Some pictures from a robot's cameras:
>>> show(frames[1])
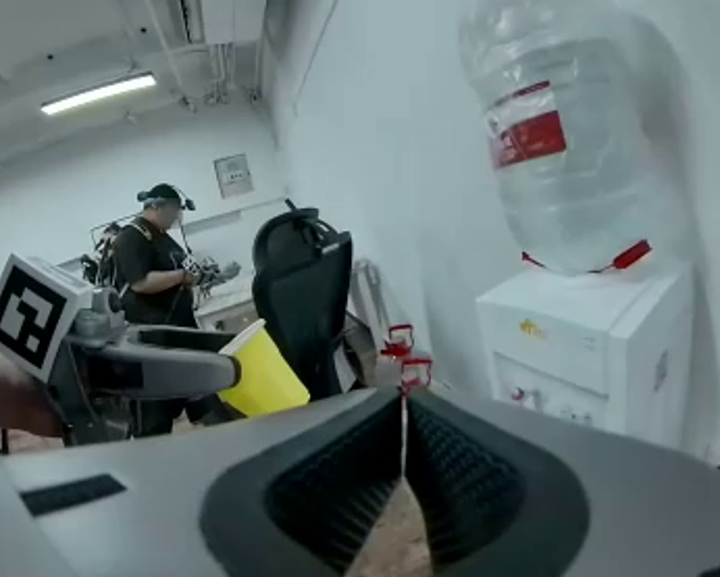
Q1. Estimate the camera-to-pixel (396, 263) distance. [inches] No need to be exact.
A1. 61

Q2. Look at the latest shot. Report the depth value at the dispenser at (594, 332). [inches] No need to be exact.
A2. 13

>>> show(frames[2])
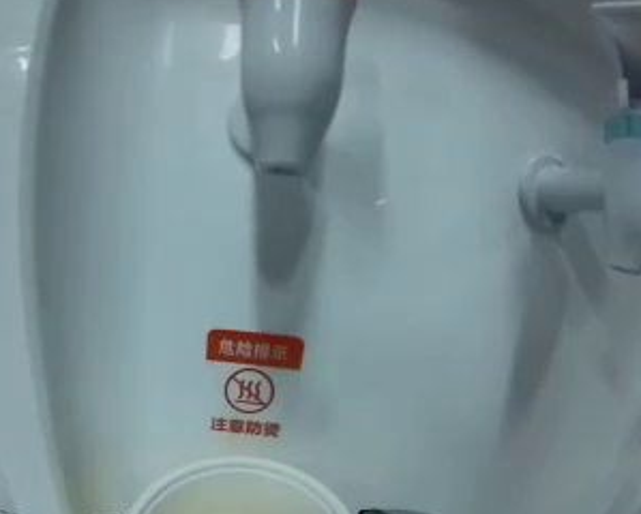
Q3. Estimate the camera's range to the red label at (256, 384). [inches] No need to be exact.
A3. 4

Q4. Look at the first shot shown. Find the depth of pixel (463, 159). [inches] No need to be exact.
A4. 33

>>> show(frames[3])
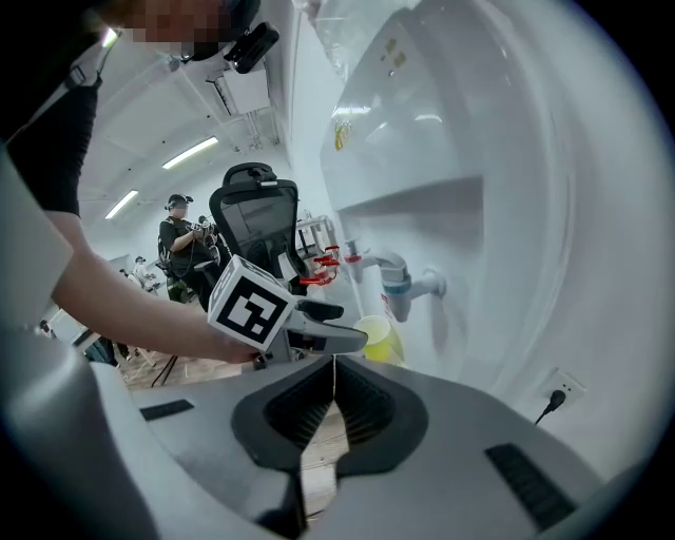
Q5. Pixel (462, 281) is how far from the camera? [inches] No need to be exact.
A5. 4

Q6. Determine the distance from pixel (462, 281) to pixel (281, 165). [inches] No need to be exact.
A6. 154

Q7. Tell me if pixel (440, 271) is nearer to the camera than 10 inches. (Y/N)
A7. Y

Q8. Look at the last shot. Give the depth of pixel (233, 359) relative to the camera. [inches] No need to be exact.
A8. 7

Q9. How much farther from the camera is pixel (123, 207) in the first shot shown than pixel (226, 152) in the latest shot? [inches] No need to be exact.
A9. 28

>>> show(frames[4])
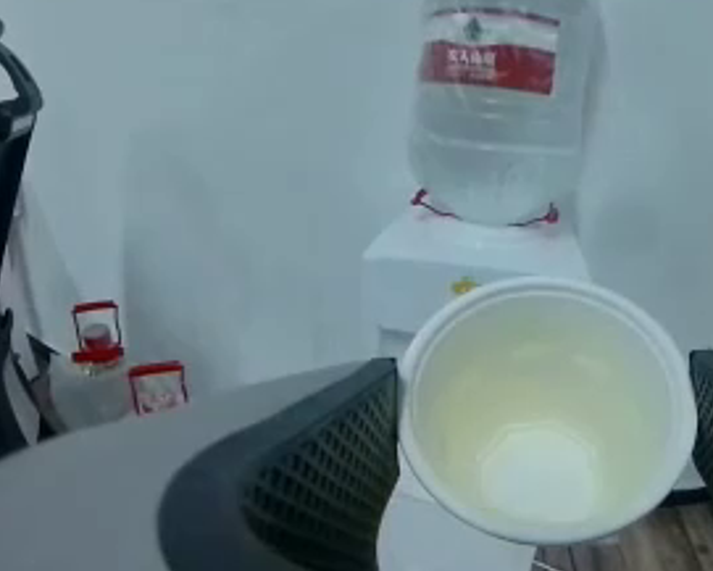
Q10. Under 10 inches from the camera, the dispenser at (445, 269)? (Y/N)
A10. N

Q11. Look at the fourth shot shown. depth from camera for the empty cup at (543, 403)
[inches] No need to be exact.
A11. 4

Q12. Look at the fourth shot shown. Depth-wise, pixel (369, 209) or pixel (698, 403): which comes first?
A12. pixel (698, 403)

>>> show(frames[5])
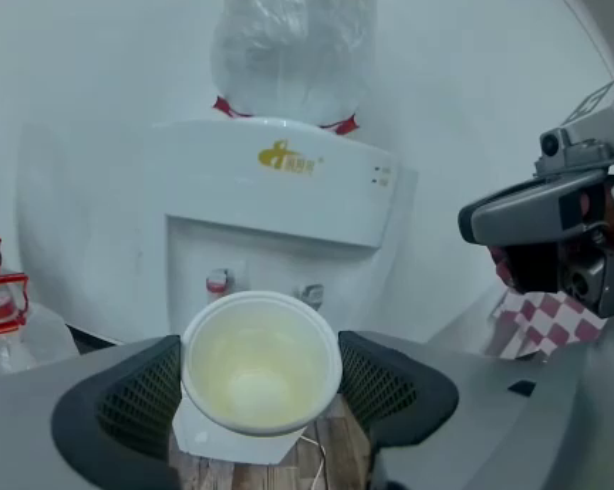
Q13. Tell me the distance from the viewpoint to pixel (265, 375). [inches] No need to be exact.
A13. 4

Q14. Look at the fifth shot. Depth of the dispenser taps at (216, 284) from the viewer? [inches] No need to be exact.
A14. 8

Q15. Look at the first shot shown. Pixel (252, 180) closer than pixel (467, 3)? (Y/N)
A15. N

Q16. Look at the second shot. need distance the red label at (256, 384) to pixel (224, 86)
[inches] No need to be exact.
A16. 4

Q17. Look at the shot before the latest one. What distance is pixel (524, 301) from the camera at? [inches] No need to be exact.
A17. 4

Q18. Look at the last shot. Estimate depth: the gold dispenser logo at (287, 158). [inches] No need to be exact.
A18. 8

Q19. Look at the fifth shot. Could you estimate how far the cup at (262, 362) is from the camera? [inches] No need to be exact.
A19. 4

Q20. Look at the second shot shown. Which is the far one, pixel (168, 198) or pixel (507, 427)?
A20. pixel (507, 427)

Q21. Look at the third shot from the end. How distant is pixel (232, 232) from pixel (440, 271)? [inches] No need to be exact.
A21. 28

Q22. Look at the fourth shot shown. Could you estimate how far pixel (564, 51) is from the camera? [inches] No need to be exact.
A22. 15

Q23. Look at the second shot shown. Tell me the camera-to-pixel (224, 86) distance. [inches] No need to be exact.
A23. 4

